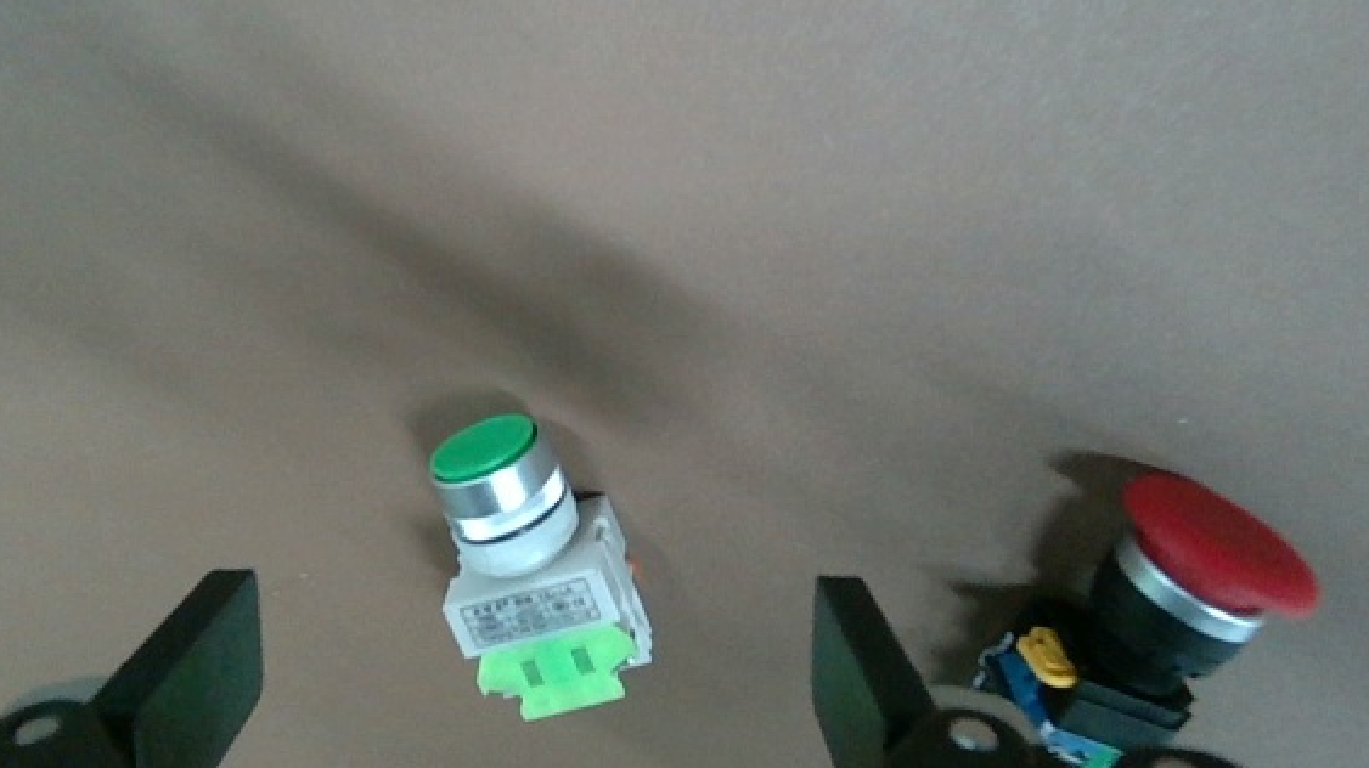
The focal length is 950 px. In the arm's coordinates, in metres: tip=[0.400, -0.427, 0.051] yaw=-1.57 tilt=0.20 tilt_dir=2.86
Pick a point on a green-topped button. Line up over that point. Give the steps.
Green-topped button: at (485, 448)
Going straight down, the gripper lands at: (558, 527)
Gap right in the picture ~ -0.016 m
Gap up in the picture ~ 0.016 m
Picture right, in the arm's axes = (cos(yaw), sin(yaw)) = (cos(-1.57), sin(-1.57)) = (0.001, -1.000)
Picture up, in the arm's axes = (-sin(yaw), cos(yaw)) = (1.000, 0.001)
Move = gap right * picture right + gap up * picture up = -0.016 * (0.001, -1.000) + 0.016 * (1.000, 0.001) = (0.016, 0.016) m
New position = tip + move = (0.400, -0.427) + (0.016, 0.016) = (0.416, -0.411) m
Length of the move = sqrt(0.016**2 + 0.016**2) = 0.023 m
Lined up already (within 0.02 m)? 0.023 >= 0.02, so no
